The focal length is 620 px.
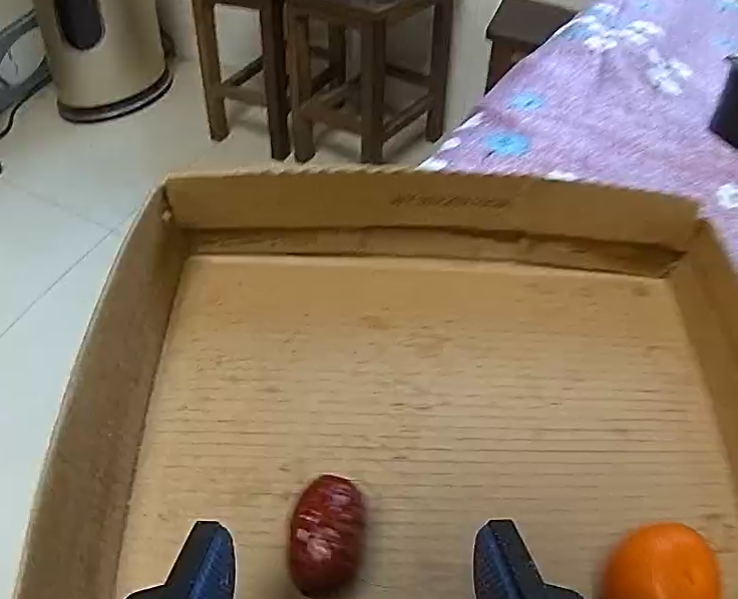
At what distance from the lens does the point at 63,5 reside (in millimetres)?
1433

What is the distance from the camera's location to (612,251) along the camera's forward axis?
0.228 metres

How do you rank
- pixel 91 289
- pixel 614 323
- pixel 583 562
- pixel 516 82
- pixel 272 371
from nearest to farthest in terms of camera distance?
pixel 583 562 → pixel 272 371 → pixel 614 323 → pixel 516 82 → pixel 91 289

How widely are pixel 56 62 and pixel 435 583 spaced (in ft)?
6.272

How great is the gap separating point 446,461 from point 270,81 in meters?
1.386

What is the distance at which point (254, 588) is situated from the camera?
0.148m

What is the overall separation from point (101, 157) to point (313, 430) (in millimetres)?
1651

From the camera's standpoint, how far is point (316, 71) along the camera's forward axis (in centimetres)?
160.6

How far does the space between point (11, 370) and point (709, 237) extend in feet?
4.126

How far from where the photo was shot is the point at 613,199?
0.213 meters

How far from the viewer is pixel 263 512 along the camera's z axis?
6.41 inches

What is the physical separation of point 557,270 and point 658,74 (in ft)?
0.832

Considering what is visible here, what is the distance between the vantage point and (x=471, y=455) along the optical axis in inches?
6.99

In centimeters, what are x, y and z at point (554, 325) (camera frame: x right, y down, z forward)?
(6.6, 0.8, 21.4)

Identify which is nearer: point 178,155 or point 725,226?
point 725,226

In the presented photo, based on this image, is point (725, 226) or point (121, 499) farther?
point (725, 226)

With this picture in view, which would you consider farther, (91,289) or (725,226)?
(91,289)

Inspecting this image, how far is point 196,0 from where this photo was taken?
4.271ft

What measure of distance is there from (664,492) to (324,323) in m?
0.125

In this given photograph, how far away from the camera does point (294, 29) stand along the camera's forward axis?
1.300 metres

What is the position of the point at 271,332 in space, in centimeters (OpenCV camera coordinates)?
(-3.3, 1.1, 20.6)

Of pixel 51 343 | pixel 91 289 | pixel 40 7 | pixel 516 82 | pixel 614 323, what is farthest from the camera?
pixel 40 7

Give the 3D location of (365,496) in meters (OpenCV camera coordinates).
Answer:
(-0.001, 0.055, 0.167)
